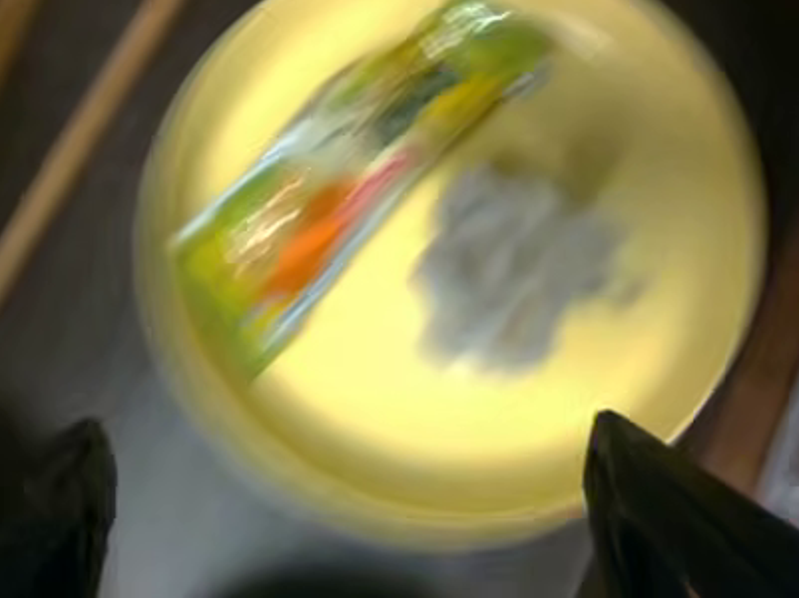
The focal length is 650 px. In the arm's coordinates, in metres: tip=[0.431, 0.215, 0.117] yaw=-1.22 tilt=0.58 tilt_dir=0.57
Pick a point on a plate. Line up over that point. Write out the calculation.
Plate: at (429, 455)
Where the gripper would land: (391, 392)
Offset right in the picture ≈ 0.012 m
Offset up in the picture ≈ -0.019 m
Picture right, in the arm's axes = (cos(yaw), sin(yaw)) = (cos(-1.22), sin(-1.22)) = (0.344, -0.939)
Picture up, in the arm's axes = (-sin(yaw), cos(yaw)) = (0.939, 0.344)
Move = offset right × picture right + offset up × picture up = 0.012 × (0.344, -0.939) + (-0.019) × (0.939, 0.344) = (-0.014, -0.018) m
Goal = tip + move = (0.431, 0.215) + (-0.014, -0.018) = (0.417, 0.197) m
Distance to move = √((-0.014)² + (-0.018)²) = 0.023 m
Lined up before the move (within 0.02 m)? 0.023 ≥ 0.02, so no
